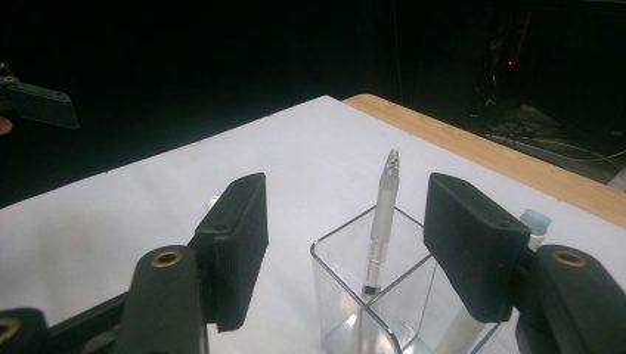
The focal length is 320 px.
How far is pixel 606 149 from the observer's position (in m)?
1.494

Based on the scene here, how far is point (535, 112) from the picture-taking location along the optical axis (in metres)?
1.893

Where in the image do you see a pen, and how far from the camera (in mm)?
[380,221], 192 mm

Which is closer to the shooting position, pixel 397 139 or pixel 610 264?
pixel 610 264

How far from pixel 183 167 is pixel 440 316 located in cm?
35.7

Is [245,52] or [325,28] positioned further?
[325,28]

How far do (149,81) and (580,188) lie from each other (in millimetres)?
760

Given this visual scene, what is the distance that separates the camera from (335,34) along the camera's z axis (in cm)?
107.4

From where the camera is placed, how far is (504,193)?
1.162ft

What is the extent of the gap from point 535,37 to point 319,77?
1.269 meters

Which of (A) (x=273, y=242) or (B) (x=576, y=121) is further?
(B) (x=576, y=121)

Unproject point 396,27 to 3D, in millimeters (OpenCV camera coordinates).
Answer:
(341, -614, 1312)

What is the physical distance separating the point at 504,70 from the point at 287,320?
6.340 feet

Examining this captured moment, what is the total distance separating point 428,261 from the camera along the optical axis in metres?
0.175

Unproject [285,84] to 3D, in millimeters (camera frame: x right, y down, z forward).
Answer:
(-83, -277, 968)

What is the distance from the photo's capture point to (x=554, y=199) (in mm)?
341

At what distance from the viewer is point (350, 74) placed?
120.6 cm

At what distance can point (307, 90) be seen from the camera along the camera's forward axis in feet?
3.443
